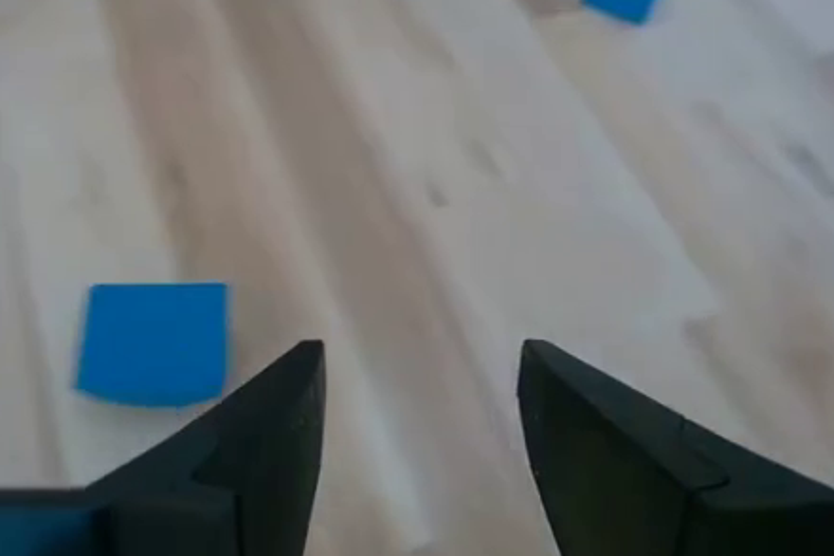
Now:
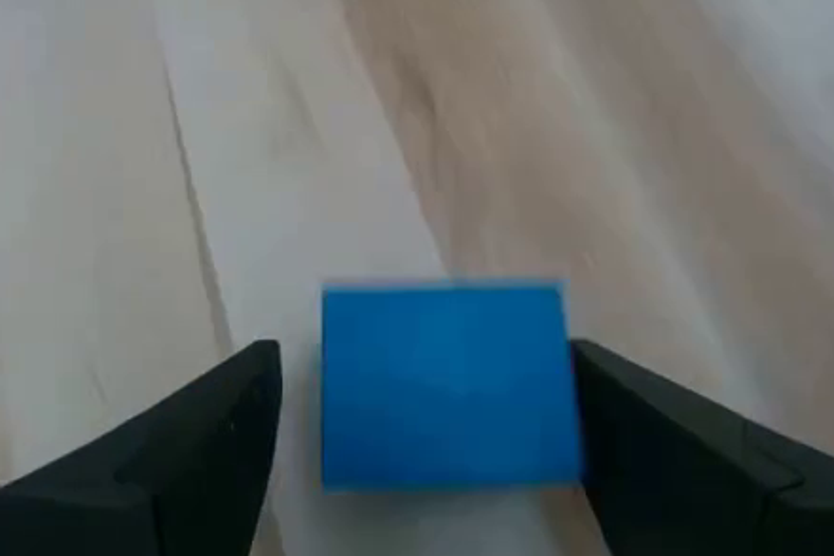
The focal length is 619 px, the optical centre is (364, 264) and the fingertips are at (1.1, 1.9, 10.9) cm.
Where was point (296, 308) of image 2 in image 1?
[75, 299]
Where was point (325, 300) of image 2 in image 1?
[93, 293]
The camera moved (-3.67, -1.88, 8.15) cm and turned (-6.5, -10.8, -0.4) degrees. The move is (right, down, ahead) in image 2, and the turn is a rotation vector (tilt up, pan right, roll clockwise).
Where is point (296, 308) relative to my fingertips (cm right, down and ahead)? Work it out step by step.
Same point in image 1: (75, 299)
Lens distortion: small
Corrected for the turn = (75, 299) rotated by (6.5, 10.8, 0.4) degrees = (207, 227)
Disparity in x = 207 − 296 = -89 px
Pixels from centre = 207 − 364 = -157 px
Depth = (focal length × move right − pixels from centre × move ahead) / disparity = (619 × (-3.67) − (-157) × 8.15) / (-89) = (-2271.73 − (-1279.55)) / (-89) = -992.18 / (-89) = 11.1 cm
Right of the camera = (x − centre x) × depth / focal length = (296 − 364) × 11.1 / 619 = -1.2 cm
Down from the camera = (y − centre y) × depth / focal length = (308 − 264) × 11.1 / 619 = 0.8 cm
Offset = (right, down, depth) − fingertips = (-1.2, 0.8, 11.1) − (1.1, 1.9, 10.9) = (-2.3, -1.1, 0.2) cm
If I closed now, would that point be between the fingertips? maybe
